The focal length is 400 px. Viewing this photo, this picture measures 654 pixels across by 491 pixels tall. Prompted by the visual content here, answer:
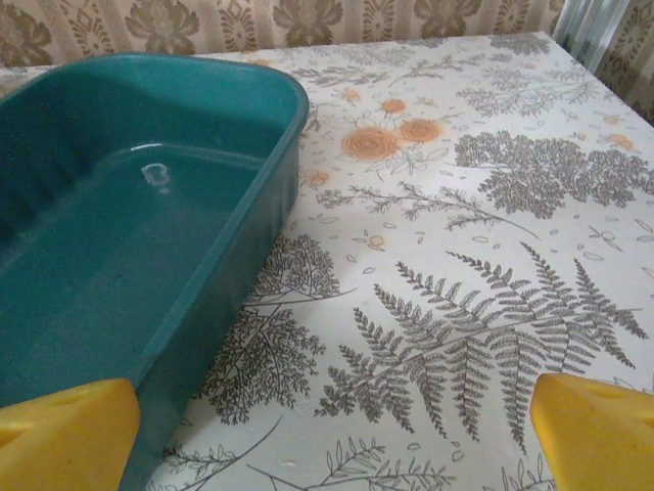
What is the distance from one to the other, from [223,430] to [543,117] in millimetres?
310

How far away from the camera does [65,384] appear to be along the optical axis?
0.172 metres

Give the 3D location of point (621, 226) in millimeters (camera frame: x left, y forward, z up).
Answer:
(-171, 231, 11)

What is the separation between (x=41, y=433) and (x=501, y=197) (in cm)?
24.7

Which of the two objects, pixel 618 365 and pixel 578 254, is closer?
pixel 618 365

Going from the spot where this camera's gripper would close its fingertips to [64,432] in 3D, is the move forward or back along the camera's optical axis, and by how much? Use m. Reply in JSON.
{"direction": "back", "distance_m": 0.023}

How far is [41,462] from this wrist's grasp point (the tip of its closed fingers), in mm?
56

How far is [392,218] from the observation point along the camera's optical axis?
0.784 ft

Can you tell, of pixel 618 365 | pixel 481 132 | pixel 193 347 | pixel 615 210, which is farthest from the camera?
pixel 481 132

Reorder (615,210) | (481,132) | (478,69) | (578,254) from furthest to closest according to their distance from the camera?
1. (478,69)
2. (481,132)
3. (615,210)
4. (578,254)

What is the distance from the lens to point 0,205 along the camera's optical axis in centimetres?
21.3

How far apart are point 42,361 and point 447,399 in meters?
0.181

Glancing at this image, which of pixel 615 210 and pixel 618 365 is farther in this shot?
pixel 615 210

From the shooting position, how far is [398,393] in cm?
17.0

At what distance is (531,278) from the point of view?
0.208 m

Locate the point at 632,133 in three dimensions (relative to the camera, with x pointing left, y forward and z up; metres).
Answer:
(-0.223, 0.291, 0.082)

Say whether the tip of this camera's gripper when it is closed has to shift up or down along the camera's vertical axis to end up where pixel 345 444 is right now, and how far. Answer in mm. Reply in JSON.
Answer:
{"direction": "down", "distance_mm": 44}

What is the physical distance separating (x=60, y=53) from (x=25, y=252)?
0.277 meters

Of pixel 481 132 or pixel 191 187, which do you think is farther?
pixel 481 132

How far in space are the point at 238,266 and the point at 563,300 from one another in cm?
16.0

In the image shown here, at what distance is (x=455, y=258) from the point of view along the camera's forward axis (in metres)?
0.218

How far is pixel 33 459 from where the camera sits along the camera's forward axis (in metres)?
0.063

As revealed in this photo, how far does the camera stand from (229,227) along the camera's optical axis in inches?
5.69

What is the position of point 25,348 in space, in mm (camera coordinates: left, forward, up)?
(142, 184, -48)

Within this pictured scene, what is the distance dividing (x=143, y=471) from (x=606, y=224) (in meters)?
0.262

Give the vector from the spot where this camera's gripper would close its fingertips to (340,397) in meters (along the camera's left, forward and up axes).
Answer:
(-0.003, 0.077, -0.029)

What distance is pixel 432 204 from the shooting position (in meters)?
0.246
